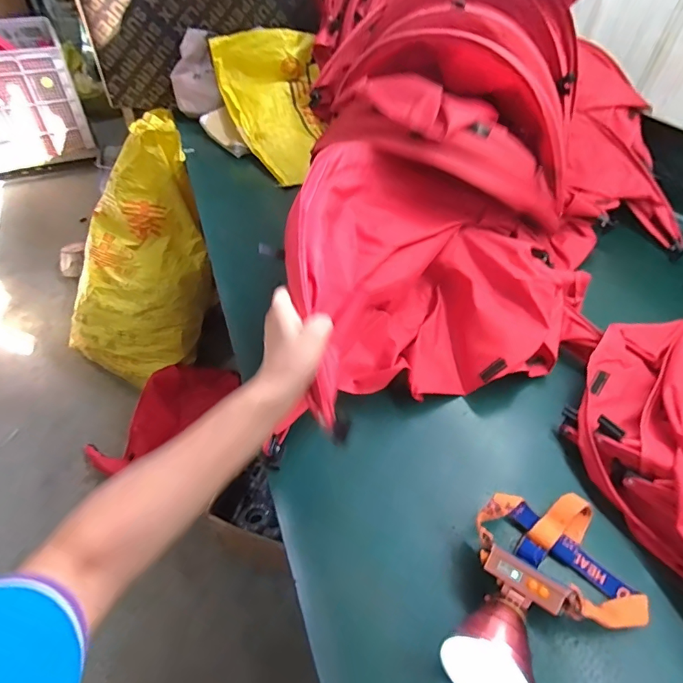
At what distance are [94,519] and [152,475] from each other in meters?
0.052

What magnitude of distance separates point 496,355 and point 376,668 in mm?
403

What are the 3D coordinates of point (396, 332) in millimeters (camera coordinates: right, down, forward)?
(79, -14, 622)

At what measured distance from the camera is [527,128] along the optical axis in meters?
0.822

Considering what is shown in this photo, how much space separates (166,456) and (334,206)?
38.6 cm

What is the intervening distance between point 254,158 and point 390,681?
3.734ft

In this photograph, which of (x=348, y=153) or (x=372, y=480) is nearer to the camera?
(x=372, y=480)

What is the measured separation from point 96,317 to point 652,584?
149.2 centimetres

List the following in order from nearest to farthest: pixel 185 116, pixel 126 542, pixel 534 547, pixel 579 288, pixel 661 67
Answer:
pixel 126 542 → pixel 534 547 → pixel 579 288 → pixel 661 67 → pixel 185 116

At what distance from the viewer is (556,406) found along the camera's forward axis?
0.626 metres

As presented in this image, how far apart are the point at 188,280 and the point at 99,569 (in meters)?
1.155

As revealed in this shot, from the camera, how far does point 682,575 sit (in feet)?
1.559

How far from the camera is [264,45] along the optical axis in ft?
3.946

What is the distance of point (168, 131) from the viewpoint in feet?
3.587

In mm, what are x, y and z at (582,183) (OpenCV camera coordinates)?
(544, -356, 968)

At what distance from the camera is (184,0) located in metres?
1.202

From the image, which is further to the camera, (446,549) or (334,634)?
(446,549)

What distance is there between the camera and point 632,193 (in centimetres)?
93.2

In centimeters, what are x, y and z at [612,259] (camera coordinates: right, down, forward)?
(63.4, -19.2, 100.7)

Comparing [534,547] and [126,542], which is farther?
[534,547]

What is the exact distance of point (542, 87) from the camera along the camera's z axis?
0.768m

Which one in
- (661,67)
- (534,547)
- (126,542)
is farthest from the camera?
(661,67)

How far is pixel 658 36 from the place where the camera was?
0.987 meters
